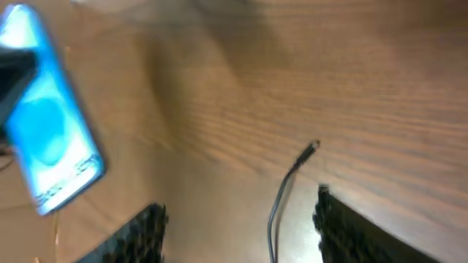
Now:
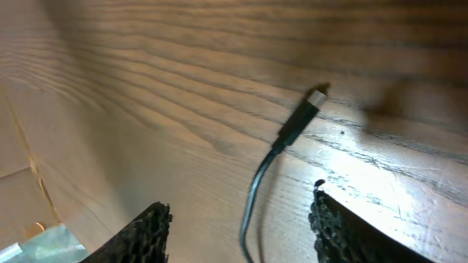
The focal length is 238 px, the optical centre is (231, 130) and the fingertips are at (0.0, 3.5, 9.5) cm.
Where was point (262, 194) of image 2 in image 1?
[283, 199]
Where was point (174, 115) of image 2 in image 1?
[232, 153]
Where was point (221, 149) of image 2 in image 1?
[260, 173]
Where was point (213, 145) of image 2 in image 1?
[255, 171]
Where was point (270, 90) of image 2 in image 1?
[292, 142]
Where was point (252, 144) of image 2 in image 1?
[278, 170]
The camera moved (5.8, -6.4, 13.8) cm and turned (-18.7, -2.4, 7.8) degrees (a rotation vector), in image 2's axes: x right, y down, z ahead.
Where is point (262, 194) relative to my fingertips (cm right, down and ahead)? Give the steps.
In image 1: (283, 199)
Lens distortion: small
Without the rotation = (283, 199) rotated by (18.7, 2.4, -7.8) degrees = (295, 112)
Disparity in y = 112 - 194 = -82 px
Pixels from centre = 112 - 130 = -18 px
Depth = (focal length * move down - pixels from centre * move ahead) / disparity = (238 * (-6.4) - (-18) * 13.8) / (-82) = (-1523.2 - (-248.4)) / (-82) = -1274.8 / (-82) = 15.5 cm
Right of the camera = (x - centre x) * depth / focal length = (262 - 231) * 15.5 / 238 = 2.0 cm
Down from the camera = (y - centre y) * depth / focal length = (194 - 130) * 15.5 / 238 = 4.2 cm
Offset = (right, down, depth) - fingertips = (2.0, 4.2, 15.5) - (0.0, 3.5, 9.5) = (2.0, 0.7, 6.0) cm
Would closing now pinch that exact spot? no
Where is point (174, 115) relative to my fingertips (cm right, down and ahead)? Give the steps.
In image 1: (232, 153)
Lens distortion: small
Without the rotation = (232, 153) rotated by (18.7, 2.4, -7.8) degrees = (240, 73)
Disparity in x = 240 - 174 = 66 px
Pixels from centre = 240 - 231 = 9 px
Depth = (focal length * move right - pixels from centre * move ahead) / disparity = (238 * 5.8 - 9 * 13.8) / 66 = (1380.4 - 124.2) / 66 = 1256.2 / 66 = 19.0 cm
Right of the camera = (x - centre x) * depth / focal length = (174 - 231) * 19.0 / 238 = -4.6 cm
Down from the camera = (y - centre y) * depth / focal length = (115 - 130) * 19.0 / 238 = -1.2 cm
Offset = (right, down, depth) - fingertips = (-4.6, -1.2, 19.0) - (0.0, 3.5, 9.5) = (-4.6, -4.7, 9.5) cm
Would closing now pinch that exact spot? no
